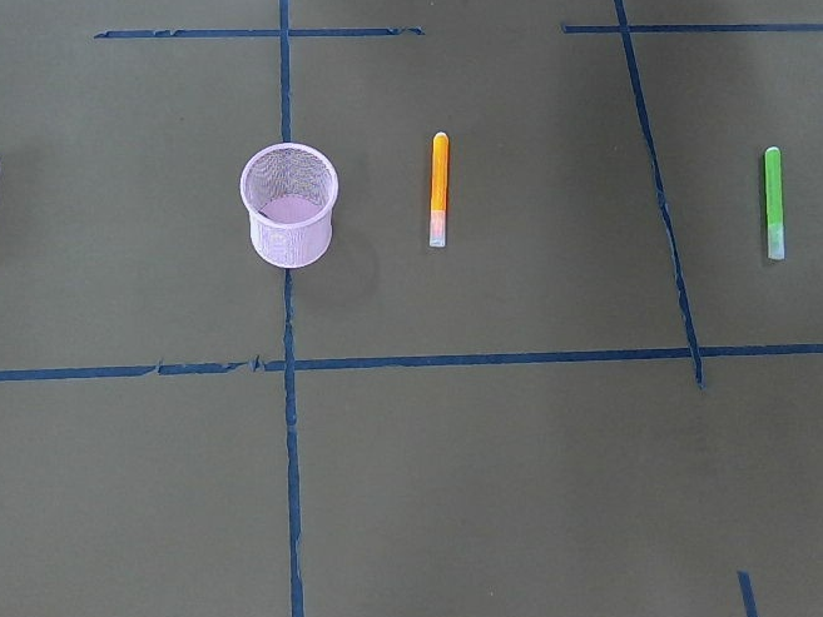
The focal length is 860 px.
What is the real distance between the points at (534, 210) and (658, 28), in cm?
29.8
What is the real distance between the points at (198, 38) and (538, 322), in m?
0.49
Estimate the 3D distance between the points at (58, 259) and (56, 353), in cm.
9.9
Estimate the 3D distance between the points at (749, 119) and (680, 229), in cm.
17.0
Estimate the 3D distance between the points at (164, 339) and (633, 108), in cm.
57.2
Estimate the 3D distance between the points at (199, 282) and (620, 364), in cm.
42.3
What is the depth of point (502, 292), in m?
0.88
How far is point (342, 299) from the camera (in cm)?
86.0
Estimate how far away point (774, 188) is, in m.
0.93
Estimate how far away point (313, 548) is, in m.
0.77
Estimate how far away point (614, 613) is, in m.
0.76
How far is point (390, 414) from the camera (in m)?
0.82
